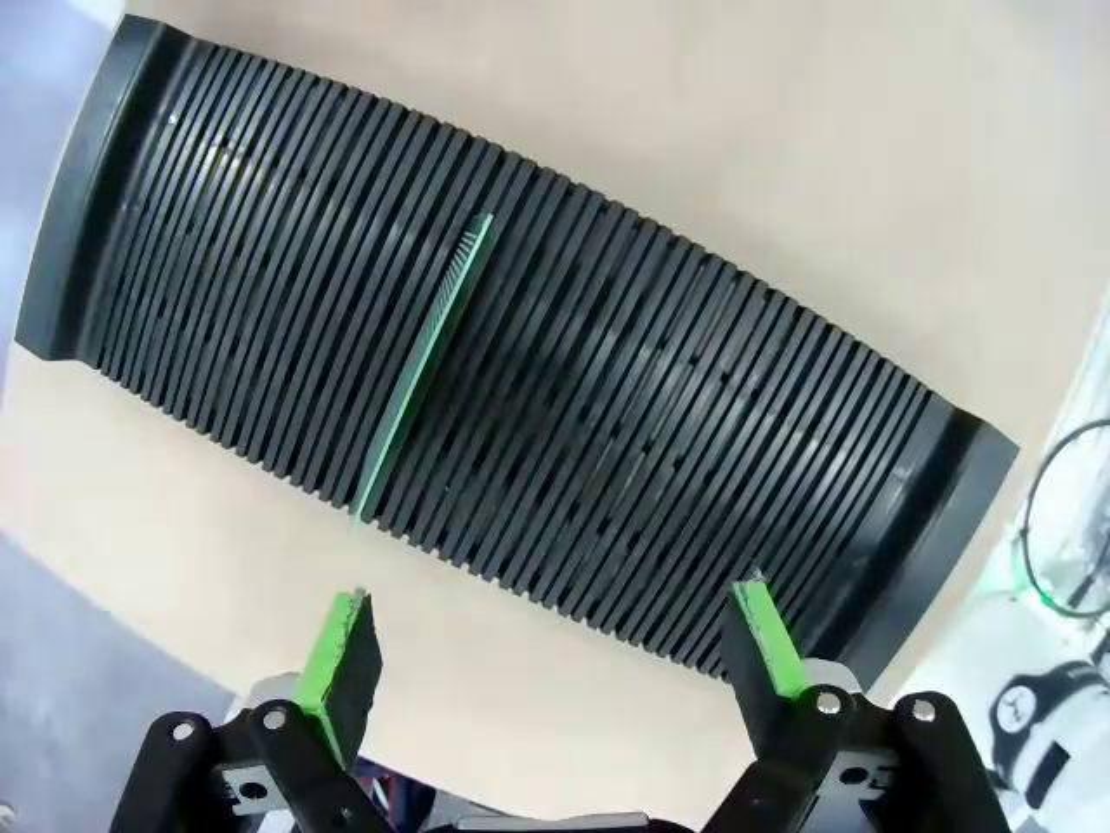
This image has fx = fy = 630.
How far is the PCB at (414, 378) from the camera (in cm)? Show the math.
Real size ≈ 14.6 cm
Opposite edges: (353, 516), (487, 216)
Size in the image = √((487 - 353)² + (516 - 216)²) = 329 px
Distance from the camera = focal length · real size / size in the image = 630 · 14.6 / 329 = 28.0 cm
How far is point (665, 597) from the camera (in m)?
0.285
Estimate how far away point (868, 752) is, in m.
0.086
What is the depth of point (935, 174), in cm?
26.2
